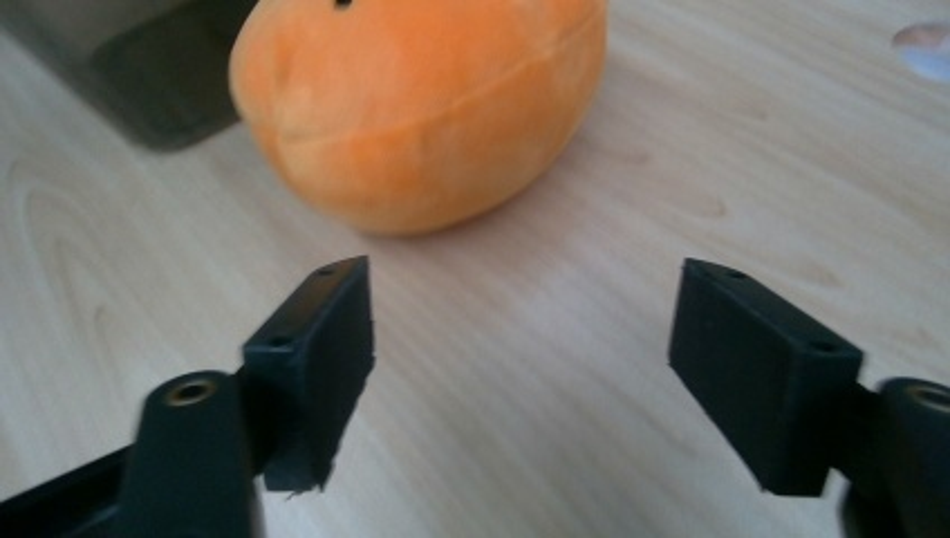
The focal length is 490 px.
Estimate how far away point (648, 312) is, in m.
0.191
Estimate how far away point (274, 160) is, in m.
0.173
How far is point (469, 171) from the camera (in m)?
0.166
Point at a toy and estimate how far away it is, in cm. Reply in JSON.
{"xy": [426, 101], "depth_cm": 14.8}
